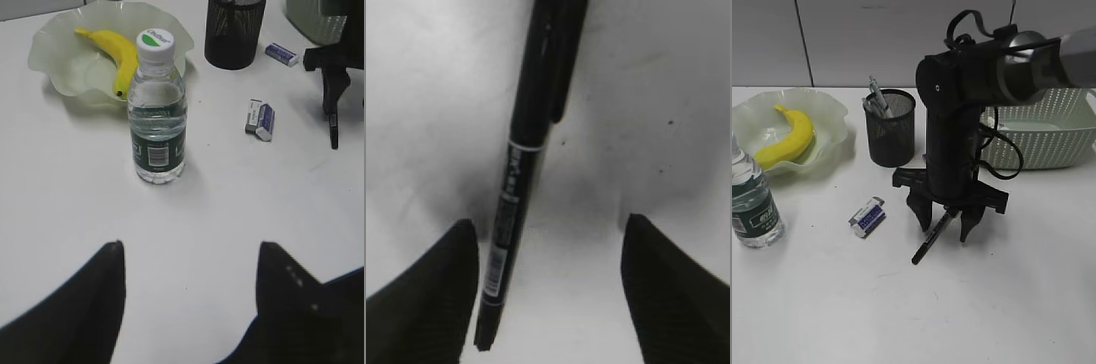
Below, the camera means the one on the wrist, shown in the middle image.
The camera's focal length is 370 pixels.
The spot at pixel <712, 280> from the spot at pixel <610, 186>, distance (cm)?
~4.9cm

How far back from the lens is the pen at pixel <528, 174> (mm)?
~111mm

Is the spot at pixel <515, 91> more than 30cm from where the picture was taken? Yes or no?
No

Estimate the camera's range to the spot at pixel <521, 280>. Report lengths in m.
~0.142m

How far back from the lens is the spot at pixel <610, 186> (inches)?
~4.9in

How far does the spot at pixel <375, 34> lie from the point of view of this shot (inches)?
~3.8in

